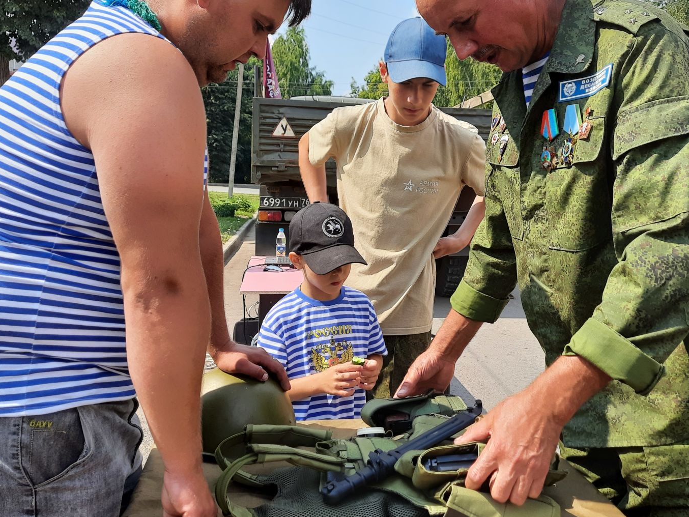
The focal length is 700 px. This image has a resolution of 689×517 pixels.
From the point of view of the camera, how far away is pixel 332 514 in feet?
4.66

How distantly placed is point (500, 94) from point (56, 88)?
4.01 feet

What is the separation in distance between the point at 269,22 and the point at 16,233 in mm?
711

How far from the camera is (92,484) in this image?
1.35m

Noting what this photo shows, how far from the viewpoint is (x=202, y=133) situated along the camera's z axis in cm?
130

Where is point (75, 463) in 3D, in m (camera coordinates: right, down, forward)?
(-0.48, 0.37, 1.32)

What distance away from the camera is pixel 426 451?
1449 mm

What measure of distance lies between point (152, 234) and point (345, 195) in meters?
2.42

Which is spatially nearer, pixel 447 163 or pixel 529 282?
pixel 529 282

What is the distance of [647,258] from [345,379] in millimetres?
1416

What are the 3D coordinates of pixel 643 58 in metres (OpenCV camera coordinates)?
(0.66, -0.44, 1.49)

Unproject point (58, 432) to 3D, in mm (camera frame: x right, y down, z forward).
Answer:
(-510, 309, 1311)

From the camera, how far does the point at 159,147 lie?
121 centimetres

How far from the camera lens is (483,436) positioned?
1443mm

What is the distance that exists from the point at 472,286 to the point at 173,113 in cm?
119

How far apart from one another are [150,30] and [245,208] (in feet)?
81.9

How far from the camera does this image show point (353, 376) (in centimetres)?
255

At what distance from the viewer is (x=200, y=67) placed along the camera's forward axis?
61.4 inches

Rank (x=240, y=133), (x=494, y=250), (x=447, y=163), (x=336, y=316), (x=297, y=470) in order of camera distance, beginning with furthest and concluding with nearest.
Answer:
(x=240, y=133), (x=447, y=163), (x=336, y=316), (x=494, y=250), (x=297, y=470)

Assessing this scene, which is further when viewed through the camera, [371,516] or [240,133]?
[240,133]

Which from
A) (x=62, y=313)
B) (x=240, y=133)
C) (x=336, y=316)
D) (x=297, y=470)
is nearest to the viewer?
(x=62, y=313)

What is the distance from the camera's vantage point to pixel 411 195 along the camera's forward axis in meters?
3.41
